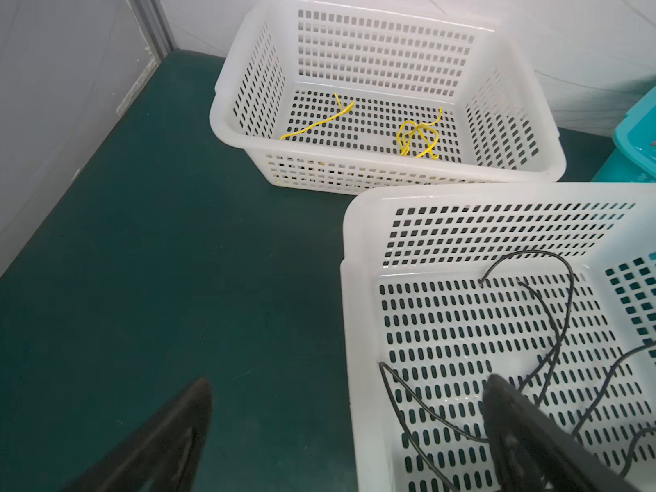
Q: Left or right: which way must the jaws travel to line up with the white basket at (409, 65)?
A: right
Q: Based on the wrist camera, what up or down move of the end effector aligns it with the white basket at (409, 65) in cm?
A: up: 11.6
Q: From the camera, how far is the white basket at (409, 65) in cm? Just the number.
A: 41.0
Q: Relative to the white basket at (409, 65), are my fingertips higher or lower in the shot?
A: lower
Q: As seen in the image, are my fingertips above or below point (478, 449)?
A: above
